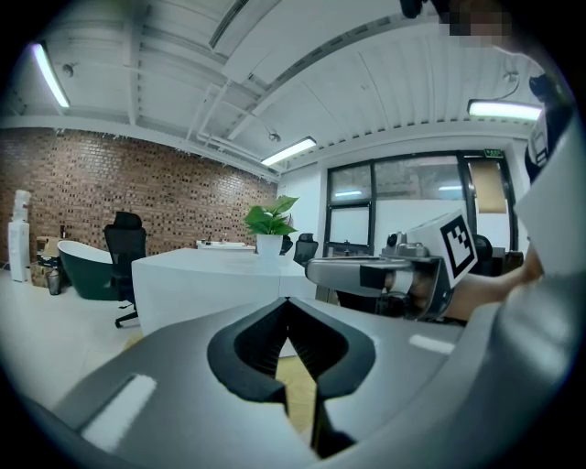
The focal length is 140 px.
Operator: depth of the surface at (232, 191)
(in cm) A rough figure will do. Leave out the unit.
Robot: 278
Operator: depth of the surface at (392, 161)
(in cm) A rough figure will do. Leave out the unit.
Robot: 208
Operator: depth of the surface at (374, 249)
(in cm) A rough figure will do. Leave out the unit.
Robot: 228
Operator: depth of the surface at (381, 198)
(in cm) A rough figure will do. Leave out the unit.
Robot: 224
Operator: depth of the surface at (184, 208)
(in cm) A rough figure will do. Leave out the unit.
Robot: 211
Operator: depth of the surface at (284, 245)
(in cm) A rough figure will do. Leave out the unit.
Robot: 178
